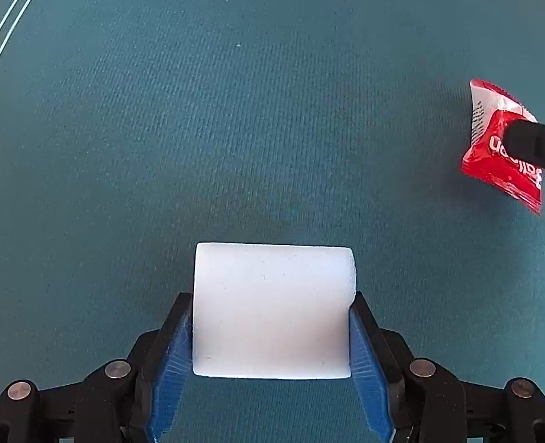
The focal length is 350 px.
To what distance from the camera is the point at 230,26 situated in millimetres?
181

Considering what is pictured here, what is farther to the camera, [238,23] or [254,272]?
[238,23]

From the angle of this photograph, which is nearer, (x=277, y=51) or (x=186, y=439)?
(x=186, y=439)

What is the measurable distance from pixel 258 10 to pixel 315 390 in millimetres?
210

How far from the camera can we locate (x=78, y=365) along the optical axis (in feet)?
0.433

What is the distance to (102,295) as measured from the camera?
14.1cm

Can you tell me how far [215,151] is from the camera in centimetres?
16.3

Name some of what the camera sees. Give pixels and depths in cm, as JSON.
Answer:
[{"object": "white block", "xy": [273, 311], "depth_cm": 10.5}, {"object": "teal table mat", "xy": [213, 64], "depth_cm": 17.4}]

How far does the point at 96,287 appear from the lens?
141 millimetres

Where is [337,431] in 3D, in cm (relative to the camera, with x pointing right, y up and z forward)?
(2.9, -9.7, 14.0)

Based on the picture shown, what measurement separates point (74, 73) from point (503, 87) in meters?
0.283

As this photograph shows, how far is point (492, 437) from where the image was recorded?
0.060 meters

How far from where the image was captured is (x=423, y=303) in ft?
0.521

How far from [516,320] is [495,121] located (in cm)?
11.4

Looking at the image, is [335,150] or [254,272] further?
[335,150]

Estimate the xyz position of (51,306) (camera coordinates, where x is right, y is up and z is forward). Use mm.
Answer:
(-101, -40, 136)

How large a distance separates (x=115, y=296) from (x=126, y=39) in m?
0.142

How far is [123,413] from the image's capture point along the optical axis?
0.219 feet
